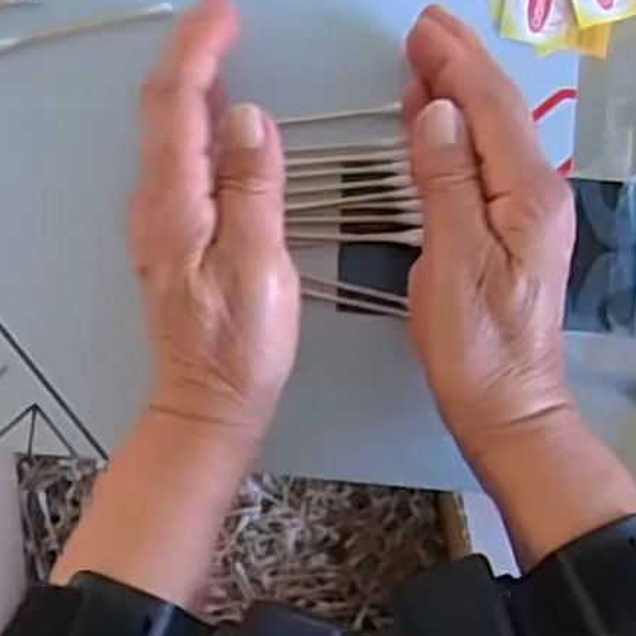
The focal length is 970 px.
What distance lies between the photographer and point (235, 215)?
30.8 centimetres

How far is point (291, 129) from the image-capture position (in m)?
0.39

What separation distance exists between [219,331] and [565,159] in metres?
0.17

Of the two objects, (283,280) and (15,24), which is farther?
(15,24)

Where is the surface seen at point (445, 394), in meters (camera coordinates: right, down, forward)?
(0.042, 0.025, 0.323)

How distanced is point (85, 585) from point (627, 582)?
0.16 m

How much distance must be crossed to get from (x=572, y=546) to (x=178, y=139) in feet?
0.58

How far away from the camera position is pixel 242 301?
0.988 ft

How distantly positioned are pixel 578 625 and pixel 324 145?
0.20 m

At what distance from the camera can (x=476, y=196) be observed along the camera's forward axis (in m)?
0.32

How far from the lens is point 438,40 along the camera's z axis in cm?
34.0

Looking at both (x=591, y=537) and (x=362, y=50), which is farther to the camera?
(x=362, y=50)

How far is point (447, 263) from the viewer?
309 mm

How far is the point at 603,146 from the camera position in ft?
1.26

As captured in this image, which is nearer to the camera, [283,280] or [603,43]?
[283,280]

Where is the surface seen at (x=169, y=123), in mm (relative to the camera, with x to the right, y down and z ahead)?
(-48, -63, 309)

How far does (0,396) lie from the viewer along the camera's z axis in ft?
1.24

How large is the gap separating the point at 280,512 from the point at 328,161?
420 mm

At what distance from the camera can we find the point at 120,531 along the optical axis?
0.981 feet

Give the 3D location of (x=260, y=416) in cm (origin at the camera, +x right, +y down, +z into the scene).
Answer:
(-1.9, 3.2, 32.0)

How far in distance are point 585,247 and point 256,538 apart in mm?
441
